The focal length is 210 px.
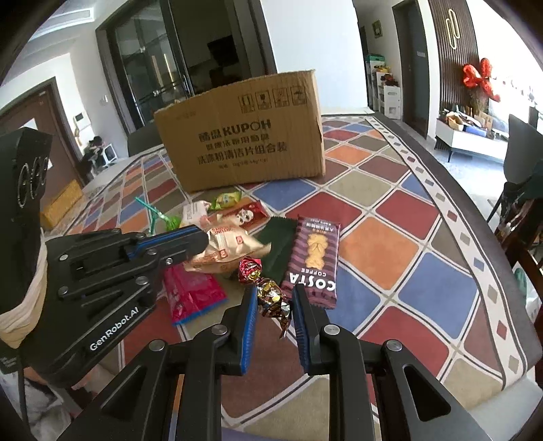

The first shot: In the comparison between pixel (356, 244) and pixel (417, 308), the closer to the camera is pixel (417, 308).
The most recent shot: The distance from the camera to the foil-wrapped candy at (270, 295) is 117 mm.
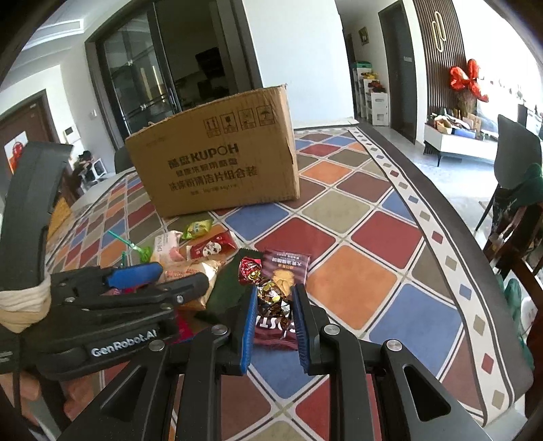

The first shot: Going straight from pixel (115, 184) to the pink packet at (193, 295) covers 653 mm.
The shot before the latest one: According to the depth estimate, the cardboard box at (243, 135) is 251 mm from the camera.
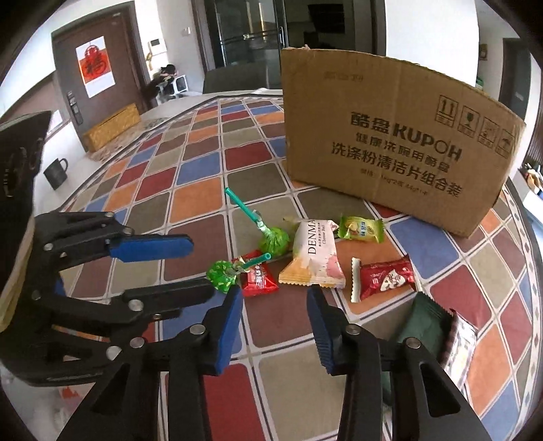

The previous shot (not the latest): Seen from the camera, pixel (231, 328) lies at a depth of 80 mm.
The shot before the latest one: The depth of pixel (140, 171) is 255 mm.
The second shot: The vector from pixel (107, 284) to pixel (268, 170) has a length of 215 mm.
